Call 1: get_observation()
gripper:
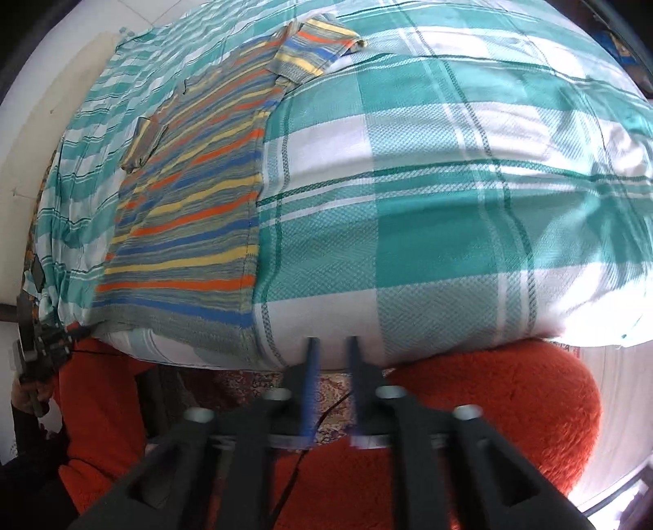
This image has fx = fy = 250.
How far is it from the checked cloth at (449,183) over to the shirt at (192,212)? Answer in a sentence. The distance is about 25.8 cm.
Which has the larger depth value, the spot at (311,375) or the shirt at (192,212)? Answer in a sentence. The shirt at (192,212) is the farther one.
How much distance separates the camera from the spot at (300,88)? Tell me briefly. About 22.4 cm.
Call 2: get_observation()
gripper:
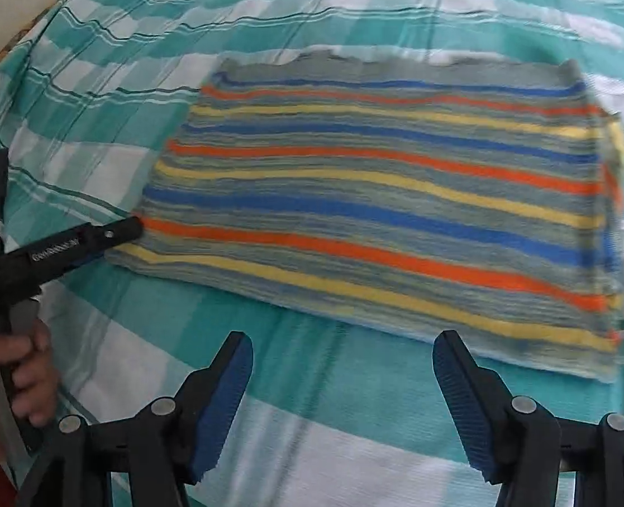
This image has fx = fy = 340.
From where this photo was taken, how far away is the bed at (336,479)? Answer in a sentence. The depth is 14.4 cm.
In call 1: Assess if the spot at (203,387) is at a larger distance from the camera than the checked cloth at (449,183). Yes
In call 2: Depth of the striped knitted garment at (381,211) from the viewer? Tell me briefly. Estimated at 21.5 cm.
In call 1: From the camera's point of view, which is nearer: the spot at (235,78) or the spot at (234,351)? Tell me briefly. Looks like the spot at (234,351).
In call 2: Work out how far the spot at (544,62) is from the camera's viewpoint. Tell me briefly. Maybe 24.0 cm.
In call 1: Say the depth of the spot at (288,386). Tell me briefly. About 8.7 cm from the camera.
